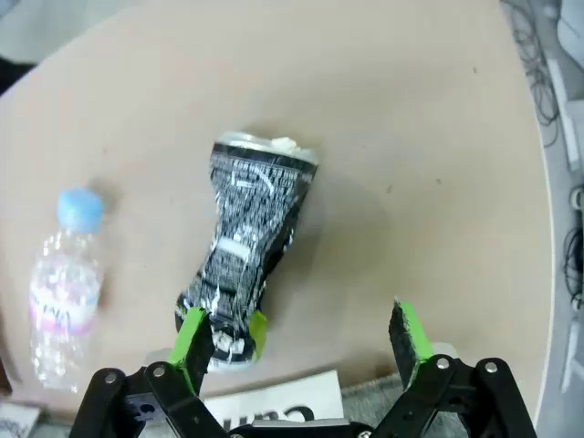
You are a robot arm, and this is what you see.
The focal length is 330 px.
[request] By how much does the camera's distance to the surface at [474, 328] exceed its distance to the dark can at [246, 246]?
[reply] 50 mm
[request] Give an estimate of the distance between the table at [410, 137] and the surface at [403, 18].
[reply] 83 mm
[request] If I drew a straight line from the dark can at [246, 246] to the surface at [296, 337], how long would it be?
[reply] 93 mm
